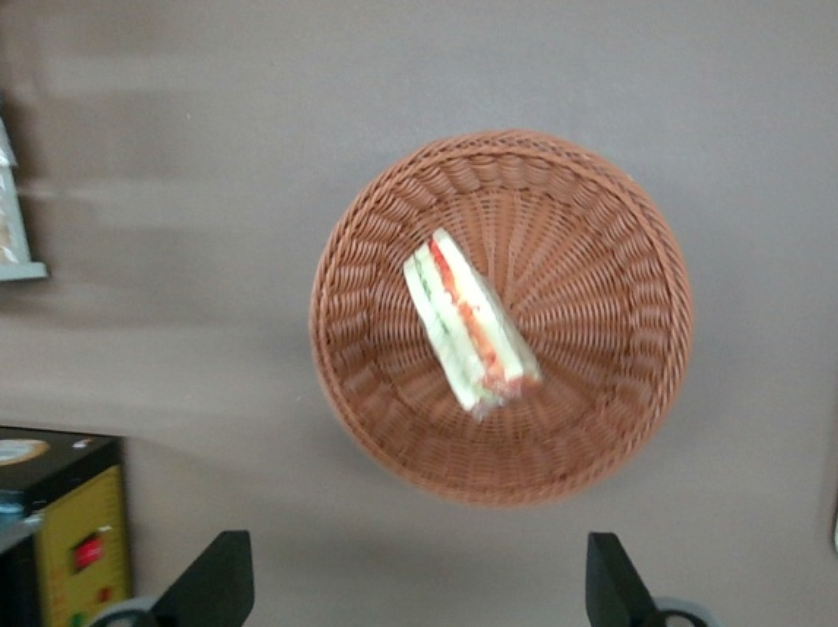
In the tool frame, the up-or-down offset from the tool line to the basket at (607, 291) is 56mm up.
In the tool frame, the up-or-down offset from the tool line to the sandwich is 38mm up.
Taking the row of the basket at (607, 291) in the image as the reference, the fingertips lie below it.
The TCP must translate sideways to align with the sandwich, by 14mm right.
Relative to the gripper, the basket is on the right.
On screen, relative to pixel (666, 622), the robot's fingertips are higher.
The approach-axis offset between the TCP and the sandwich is 241mm.
